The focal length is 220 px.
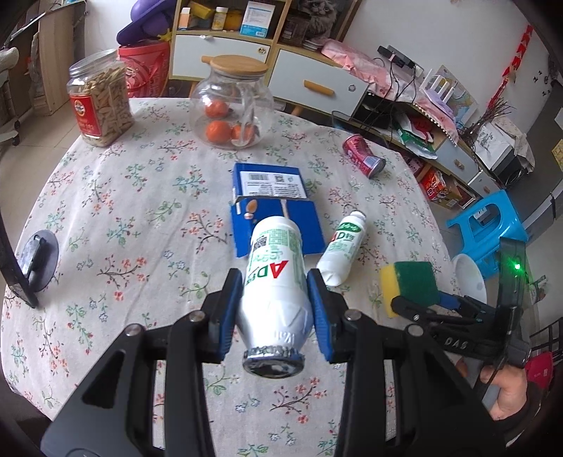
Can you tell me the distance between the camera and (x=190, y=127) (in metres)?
0.323

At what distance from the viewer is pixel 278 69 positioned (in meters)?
0.647

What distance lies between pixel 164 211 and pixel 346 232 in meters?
0.217

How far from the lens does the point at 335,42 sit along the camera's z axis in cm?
65.3

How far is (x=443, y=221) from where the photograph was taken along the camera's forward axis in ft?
3.291

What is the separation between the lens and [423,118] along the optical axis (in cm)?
84.5

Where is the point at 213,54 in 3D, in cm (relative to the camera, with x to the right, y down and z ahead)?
(-21.9, -60.7, 59.4)

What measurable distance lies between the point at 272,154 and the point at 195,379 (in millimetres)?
323

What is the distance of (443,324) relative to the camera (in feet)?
0.413

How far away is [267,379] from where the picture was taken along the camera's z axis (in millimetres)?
162

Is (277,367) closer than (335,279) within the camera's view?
Yes

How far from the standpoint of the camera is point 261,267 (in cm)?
10.5

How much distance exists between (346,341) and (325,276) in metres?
0.150

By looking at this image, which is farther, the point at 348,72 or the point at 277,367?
the point at 348,72

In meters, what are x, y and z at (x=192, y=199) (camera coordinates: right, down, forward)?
(-0.098, -0.026, 0.249)

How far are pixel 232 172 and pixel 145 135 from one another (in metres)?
0.175

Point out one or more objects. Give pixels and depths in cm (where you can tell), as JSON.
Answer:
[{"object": "sponge", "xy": [413, 281], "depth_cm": 19.5}, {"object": "floral tablecloth", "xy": [141, 218], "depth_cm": 21.5}, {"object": "blue stool", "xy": [489, 225]}, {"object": "red can", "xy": [362, 160], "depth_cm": 36.5}, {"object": "black disc stand", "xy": [37, 260]}, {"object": "white bin", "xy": [470, 274]}]

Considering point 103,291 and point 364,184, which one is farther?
point 364,184
